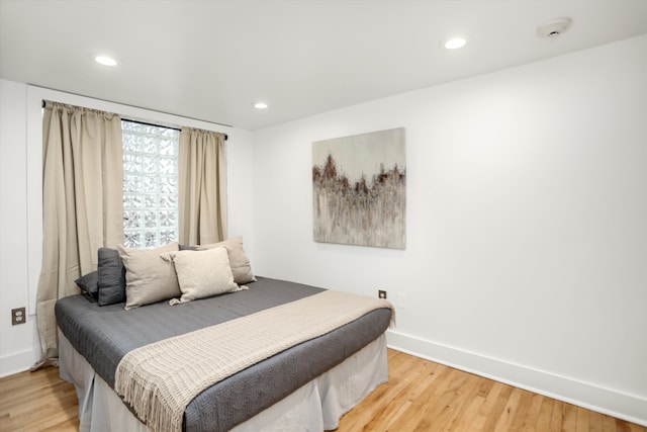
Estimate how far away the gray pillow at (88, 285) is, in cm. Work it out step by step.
Opposite edges: (97, 270), (97, 299)
Physical size ≈ 23.9 cm
Size in the image = 299 - 270 = 29 px
Focal length ≈ 330 px
Depth = focal length × physical size / size in the image = 330 × 23.9 / 29 = 272.0 cm
